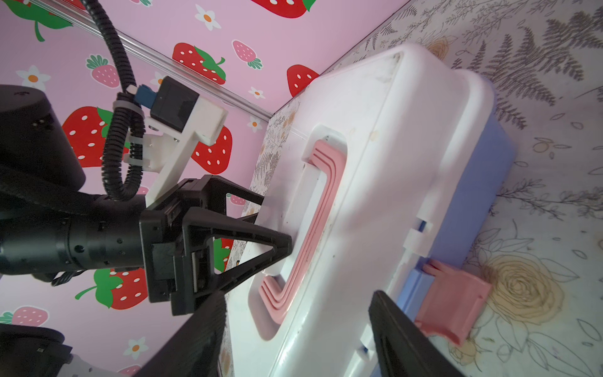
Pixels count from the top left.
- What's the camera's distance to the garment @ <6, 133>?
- no garment in this image
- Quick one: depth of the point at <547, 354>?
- 0.122 metres
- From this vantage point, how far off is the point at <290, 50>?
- 0.529 metres
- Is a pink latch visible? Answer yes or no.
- yes
